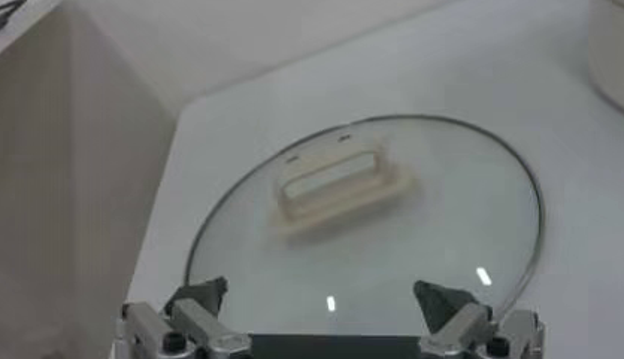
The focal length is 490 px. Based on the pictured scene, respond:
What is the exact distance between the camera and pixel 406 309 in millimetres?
316

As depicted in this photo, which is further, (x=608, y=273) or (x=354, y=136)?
(x=354, y=136)

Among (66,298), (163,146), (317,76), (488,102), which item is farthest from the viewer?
(66,298)

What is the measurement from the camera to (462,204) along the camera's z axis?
1.201 feet

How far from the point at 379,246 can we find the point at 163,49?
1.498 feet

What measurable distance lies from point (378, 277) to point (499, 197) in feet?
0.350

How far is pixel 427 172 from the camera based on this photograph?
1.332 feet

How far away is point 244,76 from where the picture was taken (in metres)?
0.698

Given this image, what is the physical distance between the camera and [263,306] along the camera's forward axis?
0.359m

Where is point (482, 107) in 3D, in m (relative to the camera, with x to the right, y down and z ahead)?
(0.157, -0.066, 0.452)

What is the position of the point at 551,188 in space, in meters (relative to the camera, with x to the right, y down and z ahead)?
(0.170, 0.006, 0.351)

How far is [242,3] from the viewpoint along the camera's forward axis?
640 mm

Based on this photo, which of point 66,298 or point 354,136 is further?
point 66,298

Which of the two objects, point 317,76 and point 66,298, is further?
point 66,298

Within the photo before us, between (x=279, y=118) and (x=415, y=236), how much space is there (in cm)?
26.2

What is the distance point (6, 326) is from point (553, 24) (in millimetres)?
1061

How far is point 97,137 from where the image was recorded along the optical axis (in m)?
0.735

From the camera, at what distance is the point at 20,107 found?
69.7 cm

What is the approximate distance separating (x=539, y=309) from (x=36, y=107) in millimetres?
696

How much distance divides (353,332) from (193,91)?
19.26 inches

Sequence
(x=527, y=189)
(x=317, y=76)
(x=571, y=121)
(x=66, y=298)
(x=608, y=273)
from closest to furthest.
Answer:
(x=608, y=273) → (x=527, y=189) → (x=571, y=121) → (x=317, y=76) → (x=66, y=298)

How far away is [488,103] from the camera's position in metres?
0.454

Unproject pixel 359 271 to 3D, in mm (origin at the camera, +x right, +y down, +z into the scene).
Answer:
(33, 66, 352)
